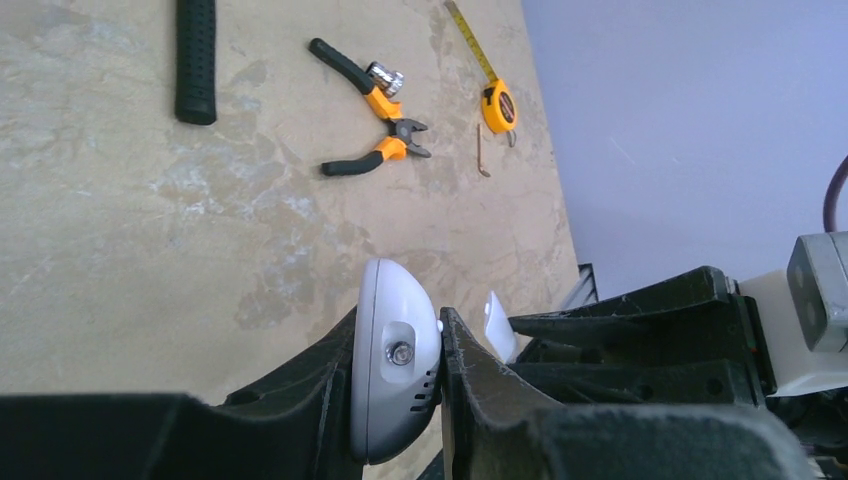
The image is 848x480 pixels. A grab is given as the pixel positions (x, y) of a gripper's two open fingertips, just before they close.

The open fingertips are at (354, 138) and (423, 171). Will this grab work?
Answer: Yes

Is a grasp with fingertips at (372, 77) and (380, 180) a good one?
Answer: No

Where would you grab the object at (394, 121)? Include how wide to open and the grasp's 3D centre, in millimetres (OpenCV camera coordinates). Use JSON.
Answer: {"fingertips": [[349, 137], [399, 177]], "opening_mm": 61, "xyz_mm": [-45, -70, 356]}

